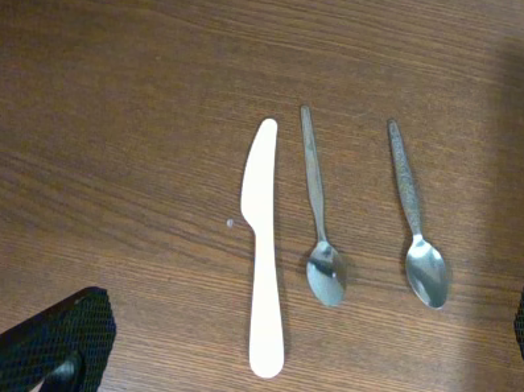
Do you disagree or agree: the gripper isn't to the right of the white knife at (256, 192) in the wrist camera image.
disagree
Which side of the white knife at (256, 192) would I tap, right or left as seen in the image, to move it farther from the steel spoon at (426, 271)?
right
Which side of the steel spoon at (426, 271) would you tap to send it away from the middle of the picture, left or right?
left
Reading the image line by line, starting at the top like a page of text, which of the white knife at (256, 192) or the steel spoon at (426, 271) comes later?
the steel spoon
